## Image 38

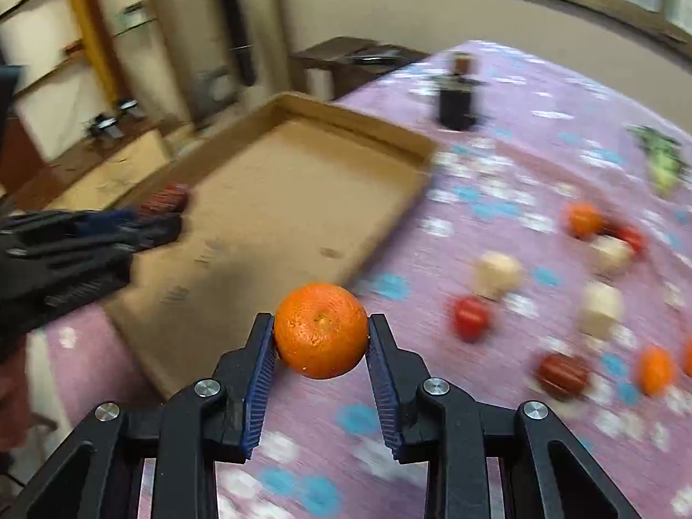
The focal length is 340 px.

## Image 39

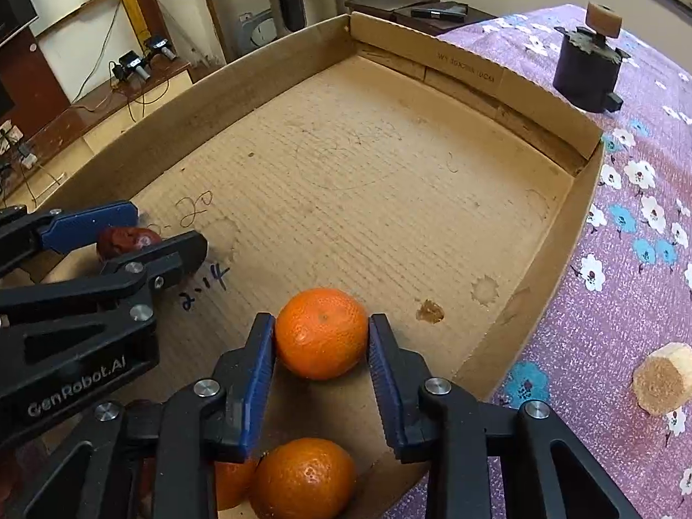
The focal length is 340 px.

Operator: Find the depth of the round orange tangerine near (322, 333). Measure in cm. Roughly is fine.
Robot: 10
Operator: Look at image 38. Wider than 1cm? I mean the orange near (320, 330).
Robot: yes
